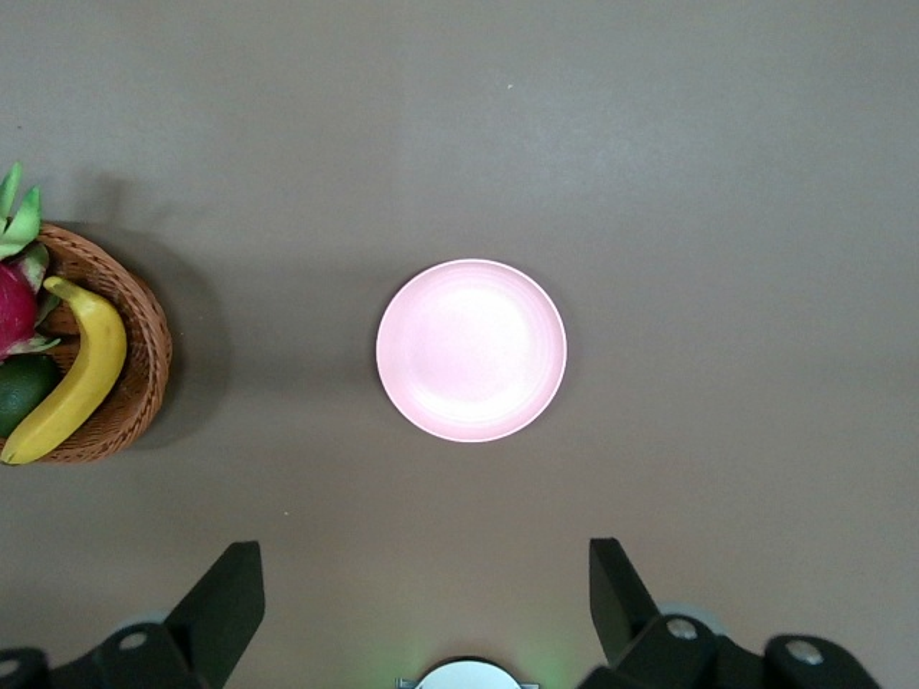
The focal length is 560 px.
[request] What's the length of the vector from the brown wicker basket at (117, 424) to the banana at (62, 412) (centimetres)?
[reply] Around 4.9 cm
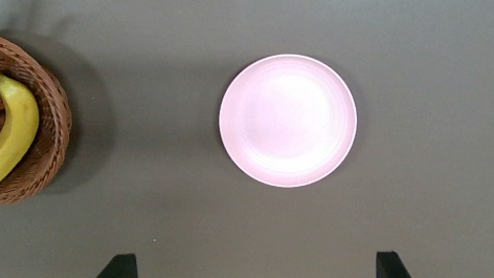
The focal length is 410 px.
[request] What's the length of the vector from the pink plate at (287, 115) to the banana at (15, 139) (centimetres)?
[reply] Around 37.6 cm
